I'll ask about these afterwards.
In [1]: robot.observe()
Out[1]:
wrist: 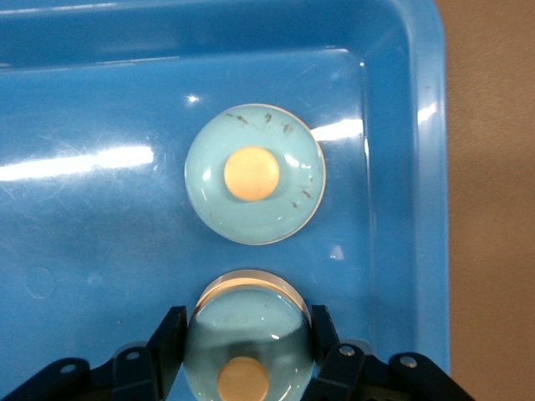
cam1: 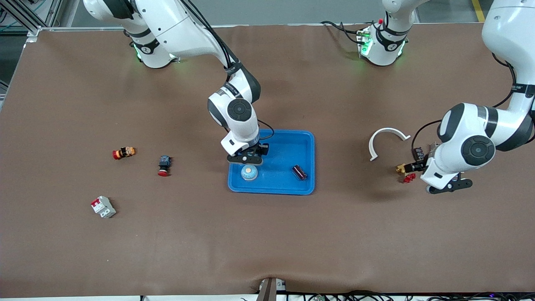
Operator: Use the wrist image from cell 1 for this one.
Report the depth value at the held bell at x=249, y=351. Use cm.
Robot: ~12.8 cm.
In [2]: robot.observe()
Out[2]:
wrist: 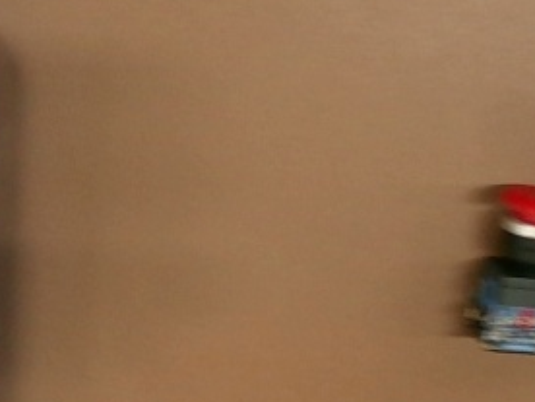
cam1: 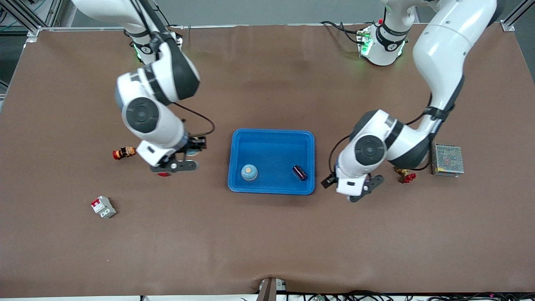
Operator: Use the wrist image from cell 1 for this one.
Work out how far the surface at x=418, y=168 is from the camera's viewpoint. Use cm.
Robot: ~13.0 cm.
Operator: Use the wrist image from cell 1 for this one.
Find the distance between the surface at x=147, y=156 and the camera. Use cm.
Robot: ~16.1 cm.
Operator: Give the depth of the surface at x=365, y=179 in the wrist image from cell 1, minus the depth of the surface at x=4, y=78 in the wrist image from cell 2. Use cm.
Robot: -18.7 cm.
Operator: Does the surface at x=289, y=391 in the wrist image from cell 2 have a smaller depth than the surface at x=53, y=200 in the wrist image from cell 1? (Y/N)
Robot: N.
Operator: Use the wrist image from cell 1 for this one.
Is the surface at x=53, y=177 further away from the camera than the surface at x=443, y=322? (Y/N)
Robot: Y.
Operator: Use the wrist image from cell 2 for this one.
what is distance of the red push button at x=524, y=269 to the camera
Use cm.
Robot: ~36.3 cm.
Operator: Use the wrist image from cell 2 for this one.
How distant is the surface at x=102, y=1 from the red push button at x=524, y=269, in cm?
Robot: ~23.4 cm.
